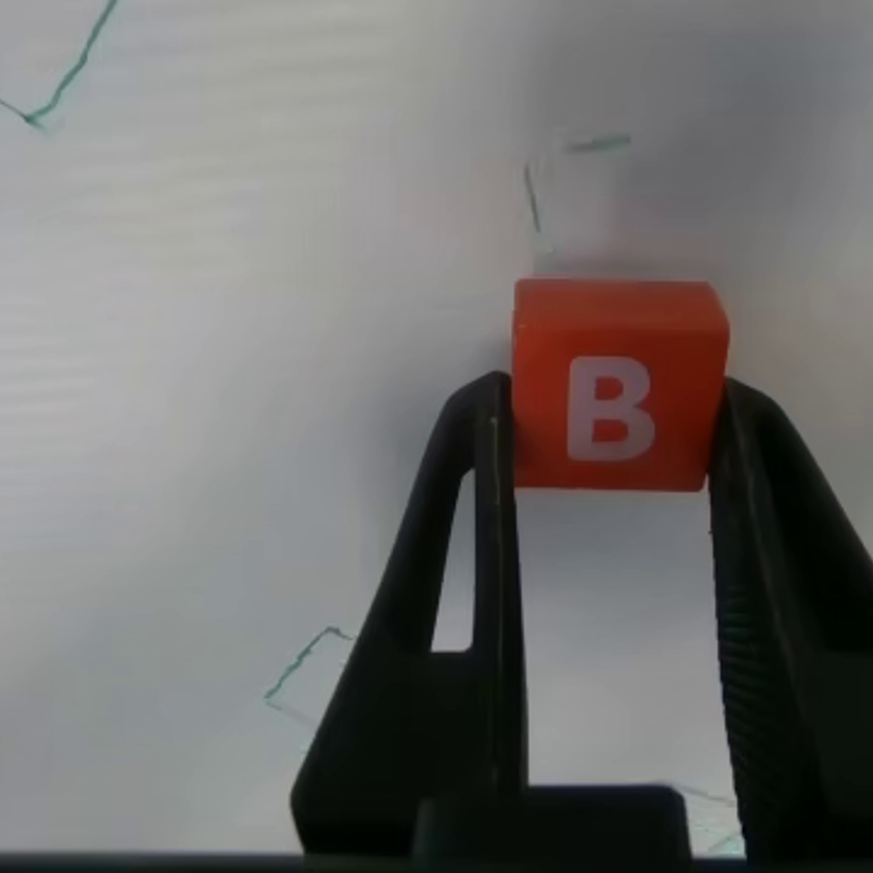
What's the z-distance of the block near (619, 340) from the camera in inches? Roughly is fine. ~5 inches.
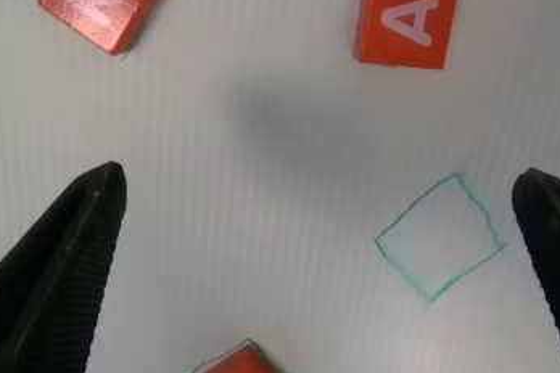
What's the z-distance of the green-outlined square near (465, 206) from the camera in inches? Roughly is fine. ~8 inches.
